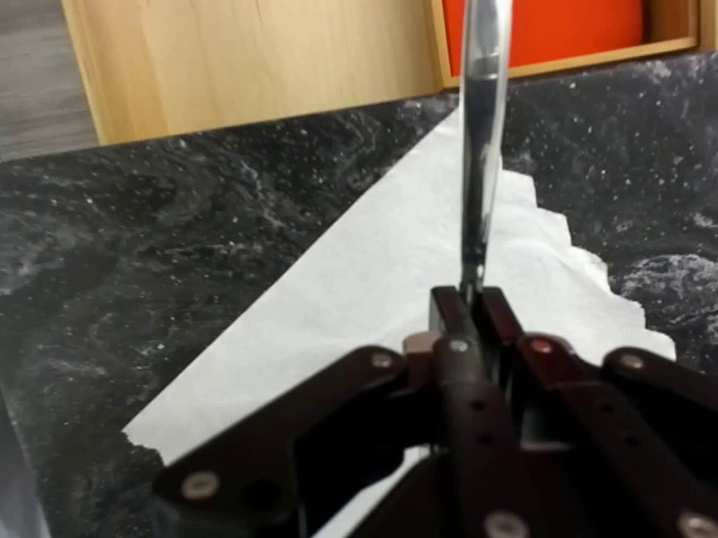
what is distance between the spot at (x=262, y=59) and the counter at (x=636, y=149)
0.27m
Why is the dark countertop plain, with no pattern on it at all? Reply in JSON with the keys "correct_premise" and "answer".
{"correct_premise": false, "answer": "The dark countertop isn't plain; it has a marbled pattern with pale swirls and specks."}
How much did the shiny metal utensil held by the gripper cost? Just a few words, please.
Can't tell from the photo.
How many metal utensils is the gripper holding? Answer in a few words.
Just one.
